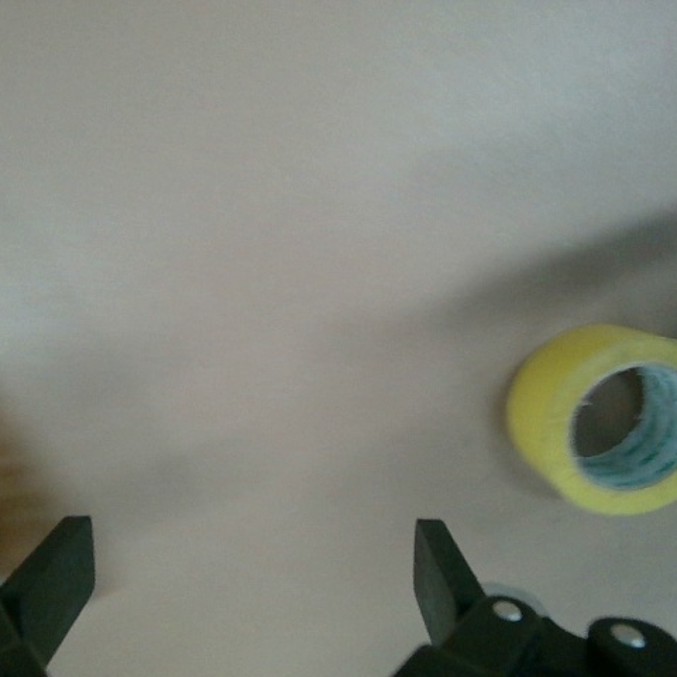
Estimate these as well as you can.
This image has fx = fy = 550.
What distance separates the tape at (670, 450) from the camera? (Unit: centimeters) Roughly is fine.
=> 33
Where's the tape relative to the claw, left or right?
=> right
